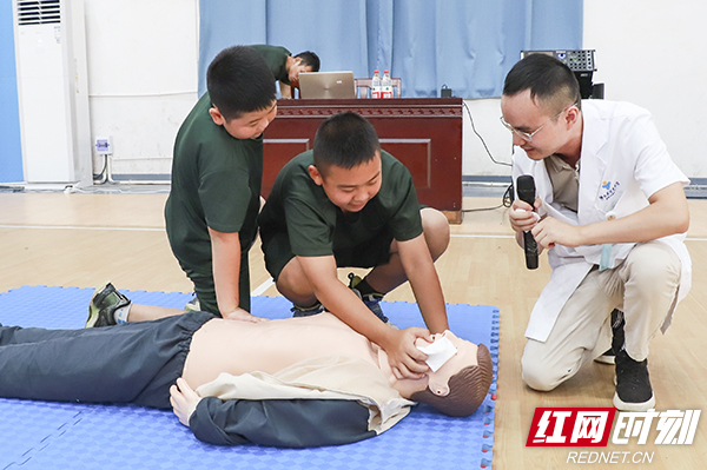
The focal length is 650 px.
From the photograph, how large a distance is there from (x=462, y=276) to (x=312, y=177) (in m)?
1.25

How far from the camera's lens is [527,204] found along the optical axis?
4.89 ft

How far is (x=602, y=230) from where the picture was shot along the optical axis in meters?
1.41

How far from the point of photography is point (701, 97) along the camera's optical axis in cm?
501

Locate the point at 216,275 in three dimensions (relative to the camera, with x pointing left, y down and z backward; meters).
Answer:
(0.34, 0.10, -1.63)

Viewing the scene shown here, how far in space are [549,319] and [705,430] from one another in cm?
40

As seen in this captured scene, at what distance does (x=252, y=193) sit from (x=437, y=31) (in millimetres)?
3791

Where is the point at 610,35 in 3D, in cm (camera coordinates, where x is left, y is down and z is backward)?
(-200, -155, -506)

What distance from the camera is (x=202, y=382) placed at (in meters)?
1.37

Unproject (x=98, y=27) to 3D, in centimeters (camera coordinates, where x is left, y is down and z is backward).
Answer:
(235, -191, -600)

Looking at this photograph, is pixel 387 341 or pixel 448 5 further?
pixel 448 5

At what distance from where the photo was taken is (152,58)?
19.4 ft

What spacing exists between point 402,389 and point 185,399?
1.46 feet

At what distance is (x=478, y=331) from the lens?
6.31 feet

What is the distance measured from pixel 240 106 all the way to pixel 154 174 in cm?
486

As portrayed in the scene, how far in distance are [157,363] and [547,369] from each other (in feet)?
2.88

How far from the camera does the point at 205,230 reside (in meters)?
1.82

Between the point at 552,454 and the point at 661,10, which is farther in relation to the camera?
the point at 661,10

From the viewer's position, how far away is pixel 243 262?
1885 mm

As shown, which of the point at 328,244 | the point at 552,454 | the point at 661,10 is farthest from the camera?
the point at 661,10

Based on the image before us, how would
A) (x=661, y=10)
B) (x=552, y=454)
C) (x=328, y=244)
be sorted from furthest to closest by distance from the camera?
(x=661, y=10) → (x=328, y=244) → (x=552, y=454)

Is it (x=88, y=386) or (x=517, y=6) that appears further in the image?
(x=517, y=6)

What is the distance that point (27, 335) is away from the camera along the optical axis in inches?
61.2
